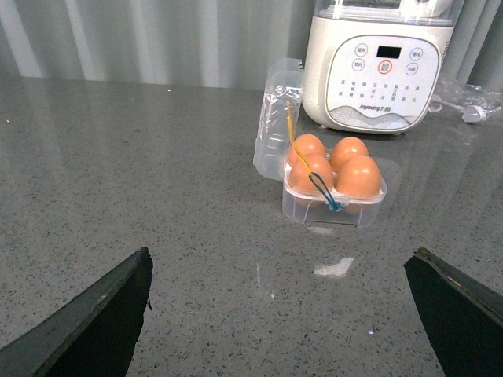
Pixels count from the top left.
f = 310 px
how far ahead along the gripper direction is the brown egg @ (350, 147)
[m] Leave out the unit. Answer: 0.234
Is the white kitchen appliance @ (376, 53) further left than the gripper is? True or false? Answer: False.
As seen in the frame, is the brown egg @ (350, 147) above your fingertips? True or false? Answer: True.
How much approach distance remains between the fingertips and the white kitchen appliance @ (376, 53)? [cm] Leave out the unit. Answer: 39.3
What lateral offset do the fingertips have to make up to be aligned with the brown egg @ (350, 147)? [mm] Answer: right 96
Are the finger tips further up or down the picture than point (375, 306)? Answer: Up.
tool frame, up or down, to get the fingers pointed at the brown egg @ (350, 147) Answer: down
